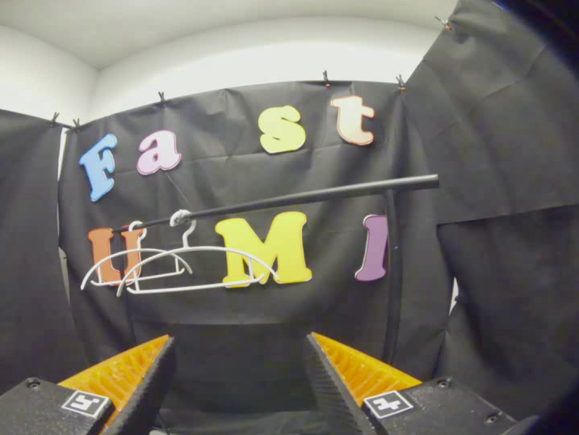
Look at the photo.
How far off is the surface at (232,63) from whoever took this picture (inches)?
54.4 inches
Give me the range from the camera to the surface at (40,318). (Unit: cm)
65.0 centimeters
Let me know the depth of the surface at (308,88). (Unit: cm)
111.4 centimeters
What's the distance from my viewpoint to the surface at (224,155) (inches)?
41.5 inches
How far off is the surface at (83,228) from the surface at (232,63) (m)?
1.427 meters
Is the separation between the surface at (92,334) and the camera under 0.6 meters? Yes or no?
no
